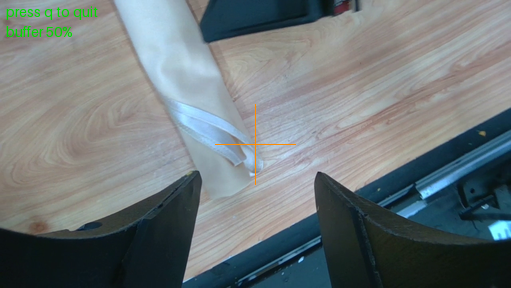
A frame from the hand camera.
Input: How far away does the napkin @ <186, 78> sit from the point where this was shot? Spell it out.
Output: eight inches
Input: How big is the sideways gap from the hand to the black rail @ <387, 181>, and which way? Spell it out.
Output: six inches right
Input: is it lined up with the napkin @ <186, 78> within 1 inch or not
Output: no
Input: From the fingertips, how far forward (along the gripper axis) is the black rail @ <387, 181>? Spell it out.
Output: three inches
